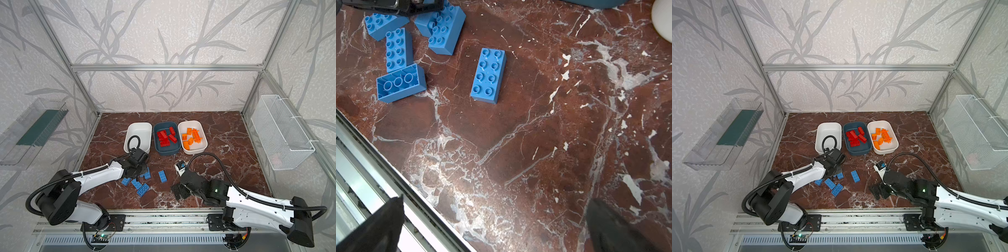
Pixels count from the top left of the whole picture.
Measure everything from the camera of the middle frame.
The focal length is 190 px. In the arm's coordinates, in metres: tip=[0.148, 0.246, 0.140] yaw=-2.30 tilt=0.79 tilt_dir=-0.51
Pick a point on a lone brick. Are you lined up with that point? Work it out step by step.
Lone brick: pixel (488, 75)
Going straight down, the gripper lands at: (515, 180)
Offset right in the image ~ -0.027 m
Offset up in the image ~ 0.117 m
Image right, in the arm's axes = (cos(yaw), sin(yaw)) = (cos(-2.30), sin(-2.30)) = (-0.666, -0.746)
Image up, in the arm's axes = (-sin(yaw), cos(yaw)) = (0.746, -0.666)
Move = offset right * image right + offset up * image up = -0.027 * (-0.666, -0.746) + 0.117 * (0.746, -0.666) = (0.105, -0.058) m
Goal = tip + move = (0.148, 0.246) + (0.105, -0.058) = (0.253, 0.188) m
Length of the move = sqrt(0.105**2 + (-0.058)**2) = 0.120 m
Lined up (within 0.02 m)? 0.120 >= 0.02, so no
